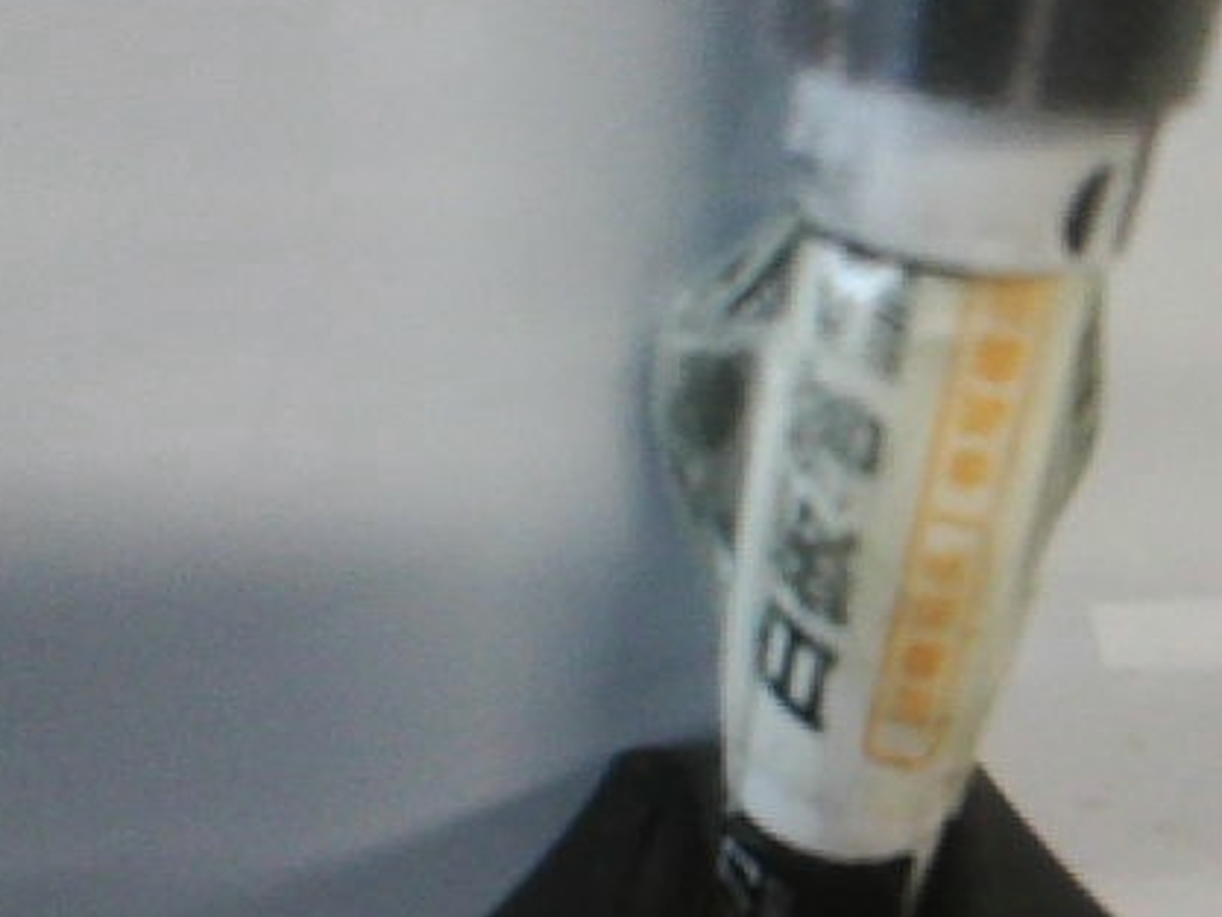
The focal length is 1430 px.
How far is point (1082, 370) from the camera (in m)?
0.107
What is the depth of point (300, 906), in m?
0.129
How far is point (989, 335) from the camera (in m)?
0.076
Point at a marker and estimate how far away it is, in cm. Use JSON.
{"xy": [880, 385], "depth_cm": 7.7}
